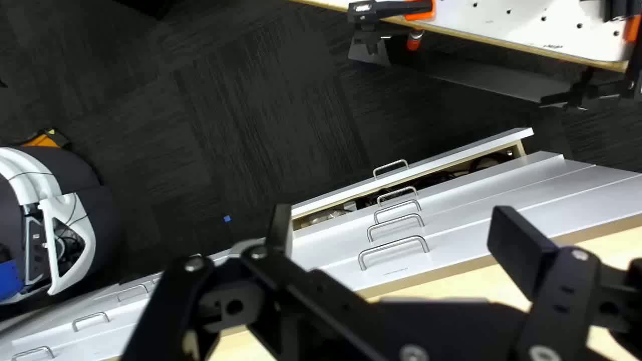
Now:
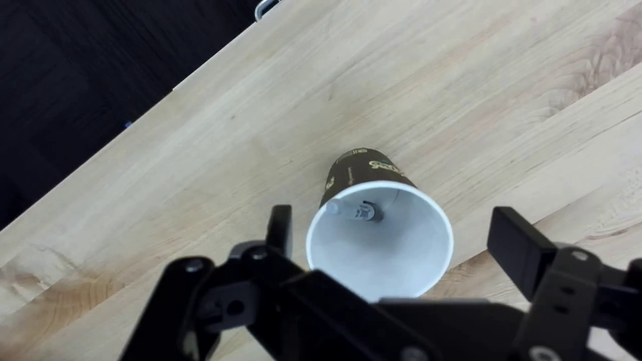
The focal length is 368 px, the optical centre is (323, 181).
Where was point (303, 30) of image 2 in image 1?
hidden
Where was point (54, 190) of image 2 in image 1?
hidden
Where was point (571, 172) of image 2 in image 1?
out of view
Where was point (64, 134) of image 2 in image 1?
[177, 210]
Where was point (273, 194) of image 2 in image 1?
out of view
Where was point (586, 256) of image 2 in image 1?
on the gripper
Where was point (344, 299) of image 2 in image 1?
on the gripper
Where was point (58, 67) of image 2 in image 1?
[194, 163]
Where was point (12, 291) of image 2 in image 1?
out of view
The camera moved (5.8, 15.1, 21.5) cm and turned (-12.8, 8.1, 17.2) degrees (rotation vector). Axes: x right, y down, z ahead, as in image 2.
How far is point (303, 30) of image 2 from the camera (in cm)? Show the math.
In image 1: hidden, so can't triangulate
Depth by eye ~ 27.6 cm
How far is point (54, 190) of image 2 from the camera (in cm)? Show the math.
In image 1: hidden, so can't triangulate
Depth by eye ~ 32.6 cm
